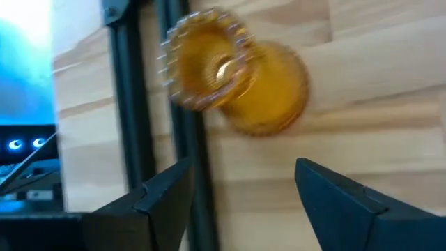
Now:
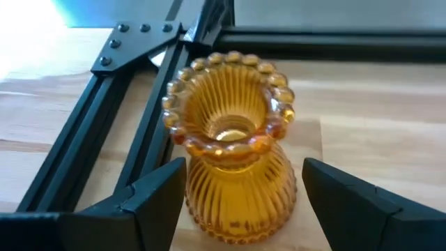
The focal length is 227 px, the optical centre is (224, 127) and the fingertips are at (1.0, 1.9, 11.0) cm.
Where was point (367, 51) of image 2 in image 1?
out of view
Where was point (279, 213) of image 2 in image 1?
[295, 103]
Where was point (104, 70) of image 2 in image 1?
[114, 21]
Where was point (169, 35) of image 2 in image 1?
out of view
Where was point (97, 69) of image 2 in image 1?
[108, 22]
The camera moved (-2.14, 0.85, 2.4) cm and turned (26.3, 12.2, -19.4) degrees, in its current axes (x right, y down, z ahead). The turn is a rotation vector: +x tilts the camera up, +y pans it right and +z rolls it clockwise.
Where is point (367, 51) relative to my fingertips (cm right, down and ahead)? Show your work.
Same point in image 1: out of view, so can't triangulate
Depth by eye: about 17.8 cm
Right of the camera: about 11.4 cm
Down from the camera: about -6.0 cm
Offset = (right, down, depth) - fingertips = (11.4, -6.0, 17.8) - (1.0, 1.9, 11.0) = (10.4, -7.9, 6.8) cm
Would closing now pinch that exact spot? no
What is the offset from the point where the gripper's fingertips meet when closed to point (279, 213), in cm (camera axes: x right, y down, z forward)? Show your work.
Same point in image 1: (295, 103)
Lens distortion: small
Corrected for the turn = (295, 103) rotated by (-26.3, -12.2, 19.4) degrees = (234, 226)
Disparity in x = 234 - 279 = -45 px
Pixels from centre = 234 - 224 = 10 px
Depth = (focal length * move right - pixels from centre * move ahead) / disparity = (227 * (-2.14) - 10 * 2.4) / (-45) = (-485.78 - 24) / (-45) = -509.78 / (-45) = 11.3 cm
Right of the camera = (x - centre x) * depth / focal length = (279 - 224) * 11.3 / 227 = 2.7 cm
Down from the camera = (y - centre y) * depth / focal length = (213 - 127) * 11.3 / 227 = 4.3 cm
Offset = (right, down, depth) - fingertips = (2.7, 4.3, 11.3) - (1.0, 1.9, 11.0) = (1.7, 2.4, 0.3) cm
Would closing now pinch that exact spot? no
